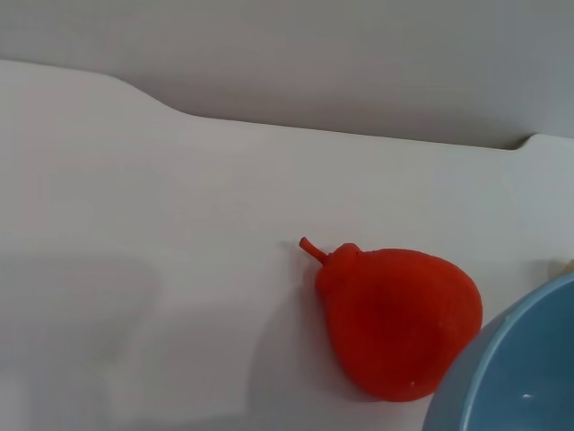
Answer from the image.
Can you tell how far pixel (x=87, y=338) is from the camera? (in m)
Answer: 0.24
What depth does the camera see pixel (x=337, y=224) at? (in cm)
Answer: 35
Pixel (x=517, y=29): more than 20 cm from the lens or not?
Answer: yes
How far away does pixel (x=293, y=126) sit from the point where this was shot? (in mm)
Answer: 413
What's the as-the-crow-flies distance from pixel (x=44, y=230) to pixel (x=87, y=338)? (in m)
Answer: 0.06
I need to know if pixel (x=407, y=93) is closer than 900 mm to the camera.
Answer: yes
